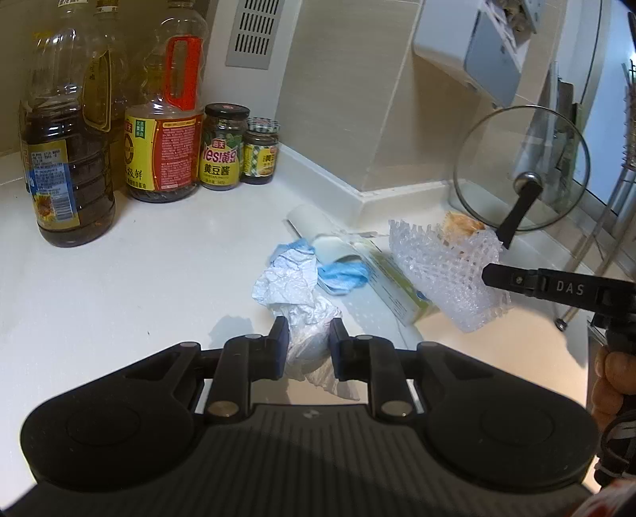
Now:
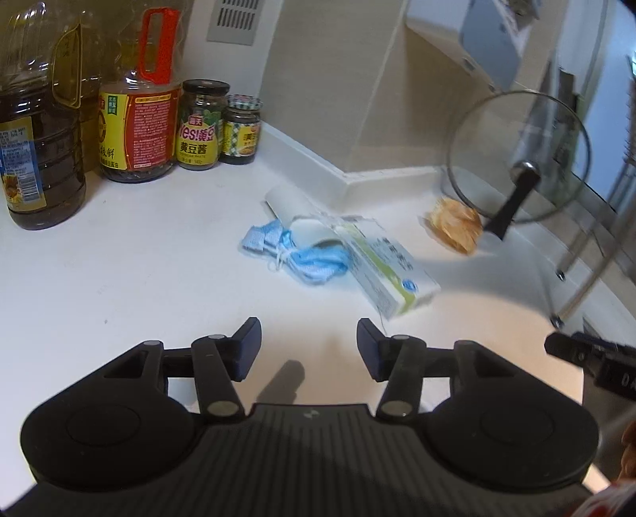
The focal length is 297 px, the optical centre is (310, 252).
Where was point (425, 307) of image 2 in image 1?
[437, 314]
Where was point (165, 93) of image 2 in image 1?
[190, 118]
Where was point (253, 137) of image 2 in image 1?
[272, 158]
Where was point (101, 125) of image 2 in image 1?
[128, 147]
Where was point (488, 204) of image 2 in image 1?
[494, 215]
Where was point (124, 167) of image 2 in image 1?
[152, 188]
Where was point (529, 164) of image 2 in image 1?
[531, 175]
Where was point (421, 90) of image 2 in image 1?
[428, 111]
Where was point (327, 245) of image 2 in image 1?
[347, 260]
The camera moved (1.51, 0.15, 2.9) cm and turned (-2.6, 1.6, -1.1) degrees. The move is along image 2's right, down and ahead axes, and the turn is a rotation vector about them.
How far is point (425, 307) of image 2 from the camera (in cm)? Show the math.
Match in image 1: (437, 314)
Lens distortion: too large to triangulate
Depth ≈ 30.4 cm
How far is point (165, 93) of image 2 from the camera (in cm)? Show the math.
Match in image 1: (190, 118)
Lens distortion: too large to triangulate
Depth ≈ 28.3 cm
